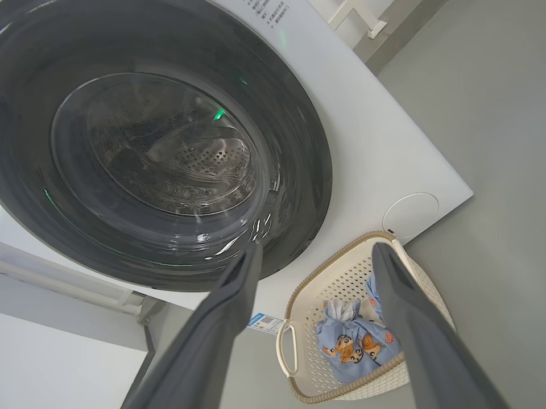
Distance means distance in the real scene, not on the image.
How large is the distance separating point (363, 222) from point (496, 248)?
0.697 feet

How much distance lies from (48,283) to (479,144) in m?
1.842

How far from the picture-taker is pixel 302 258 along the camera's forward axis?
0.543 metres

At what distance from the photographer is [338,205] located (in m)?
0.464

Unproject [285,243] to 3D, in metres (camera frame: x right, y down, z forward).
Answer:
(0.022, 0.065, 0.464)

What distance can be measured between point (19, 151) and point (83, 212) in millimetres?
121

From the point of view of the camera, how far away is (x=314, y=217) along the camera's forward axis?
42.6cm

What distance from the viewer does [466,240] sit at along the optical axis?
1.472 feet

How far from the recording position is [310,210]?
1.365 ft

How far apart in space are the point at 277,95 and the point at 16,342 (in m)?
1.582

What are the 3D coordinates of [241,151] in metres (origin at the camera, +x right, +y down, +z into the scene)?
(-0.048, -0.081, 0.440)

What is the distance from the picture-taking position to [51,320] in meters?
1.293

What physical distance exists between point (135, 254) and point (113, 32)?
35.4 cm

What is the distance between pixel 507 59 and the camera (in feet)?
1.784

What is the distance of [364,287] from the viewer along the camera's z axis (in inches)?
21.73

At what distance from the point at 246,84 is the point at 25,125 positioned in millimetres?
273

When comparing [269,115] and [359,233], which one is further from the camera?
[359,233]

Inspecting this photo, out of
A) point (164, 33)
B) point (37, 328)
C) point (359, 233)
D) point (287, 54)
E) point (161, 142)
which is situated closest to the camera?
point (164, 33)

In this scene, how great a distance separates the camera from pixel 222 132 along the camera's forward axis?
16.50 inches

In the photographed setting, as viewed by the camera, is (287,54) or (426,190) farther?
(426,190)

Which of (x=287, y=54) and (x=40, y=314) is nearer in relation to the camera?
(x=287, y=54)

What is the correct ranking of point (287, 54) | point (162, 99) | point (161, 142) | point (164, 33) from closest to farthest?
point (164, 33), point (287, 54), point (162, 99), point (161, 142)

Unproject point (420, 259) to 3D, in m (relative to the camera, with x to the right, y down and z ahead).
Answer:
(0.280, 0.106, 0.508)
